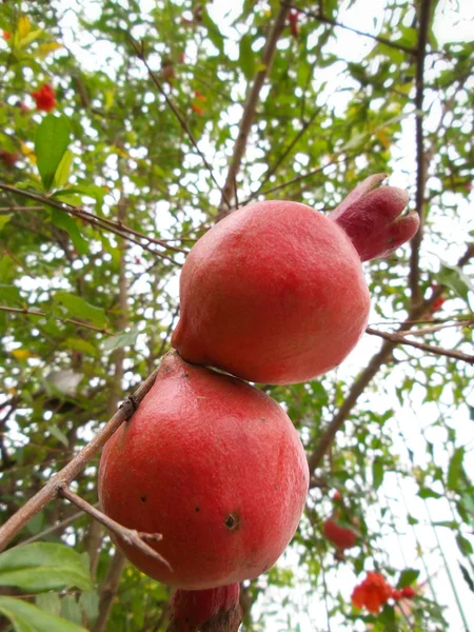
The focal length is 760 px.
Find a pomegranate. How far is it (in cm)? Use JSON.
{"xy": [285, 283], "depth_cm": 27.3}
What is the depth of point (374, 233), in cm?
31.1
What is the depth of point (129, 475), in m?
0.27
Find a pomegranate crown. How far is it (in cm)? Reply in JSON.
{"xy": [376, 218], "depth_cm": 30.8}
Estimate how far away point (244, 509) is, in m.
0.26
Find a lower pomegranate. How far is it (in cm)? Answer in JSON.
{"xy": [204, 477], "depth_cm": 25.7}
